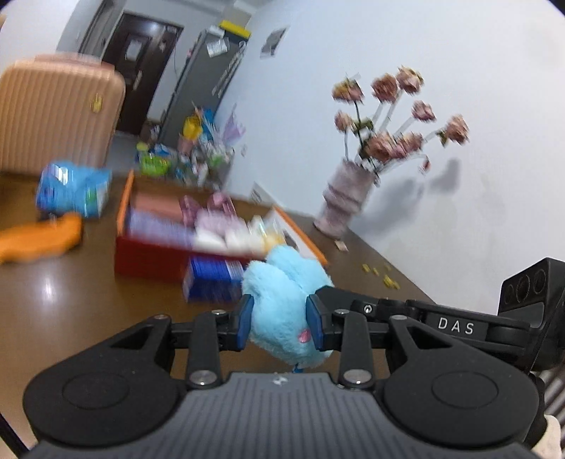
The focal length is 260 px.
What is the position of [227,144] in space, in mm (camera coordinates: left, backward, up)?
(479, -2224, 811)

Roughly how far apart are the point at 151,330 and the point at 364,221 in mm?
963

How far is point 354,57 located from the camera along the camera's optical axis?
1.091 meters

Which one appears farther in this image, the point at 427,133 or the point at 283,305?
the point at 427,133

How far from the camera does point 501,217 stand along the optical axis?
21.64 inches

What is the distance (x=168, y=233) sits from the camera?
0.366 metres

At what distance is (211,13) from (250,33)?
1.703 meters

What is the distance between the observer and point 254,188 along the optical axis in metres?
1.702

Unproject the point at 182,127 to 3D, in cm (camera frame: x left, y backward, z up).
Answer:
(111.3, -265.7, 122.7)

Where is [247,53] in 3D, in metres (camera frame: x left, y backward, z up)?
(0.363, -2.335, 1.970)

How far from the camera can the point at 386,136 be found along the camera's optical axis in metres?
0.568

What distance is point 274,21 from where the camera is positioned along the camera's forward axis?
1.983 metres

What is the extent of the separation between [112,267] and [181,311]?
111 millimetres

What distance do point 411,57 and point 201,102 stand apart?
2.408 m

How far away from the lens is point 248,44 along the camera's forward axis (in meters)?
2.387

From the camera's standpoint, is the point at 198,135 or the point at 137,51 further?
the point at 137,51

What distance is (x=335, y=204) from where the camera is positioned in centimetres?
77.3

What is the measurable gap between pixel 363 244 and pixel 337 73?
36.81 inches

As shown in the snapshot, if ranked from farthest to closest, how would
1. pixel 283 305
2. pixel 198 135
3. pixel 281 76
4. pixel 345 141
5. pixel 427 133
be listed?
pixel 198 135 > pixel 281 76 > pixel 345 141 > pixel 427 133 > pixel 283 305

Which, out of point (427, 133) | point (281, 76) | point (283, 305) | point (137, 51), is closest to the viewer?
point (283, 305)

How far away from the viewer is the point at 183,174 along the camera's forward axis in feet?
7.547

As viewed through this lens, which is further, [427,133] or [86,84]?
[427,133]

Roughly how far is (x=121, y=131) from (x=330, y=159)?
402.7 centimetres
